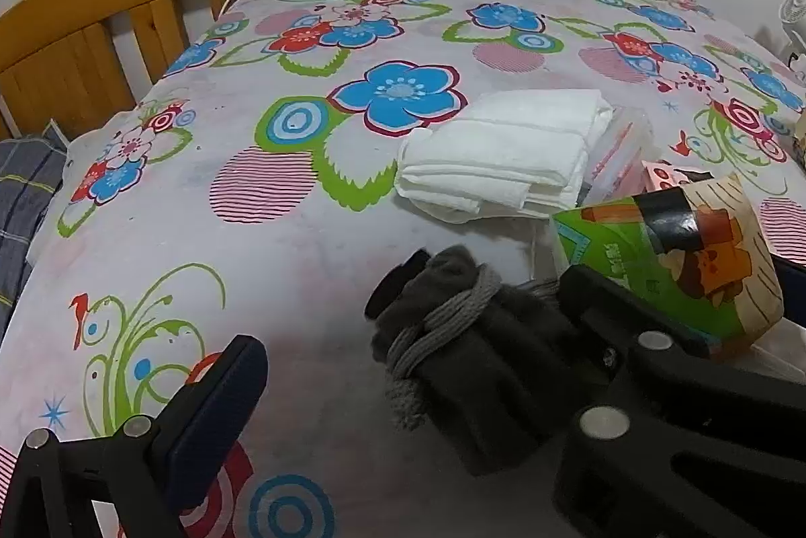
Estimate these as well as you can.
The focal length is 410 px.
- What distance is the white cloth near x=515, y=153 from the camera at? Tell me briefly.
- That's 14.3 cm.
- What width must the gripper clear to close on the white cloth near x=515, y=153? Tell me briefly.
- Just about 7.4 cm.
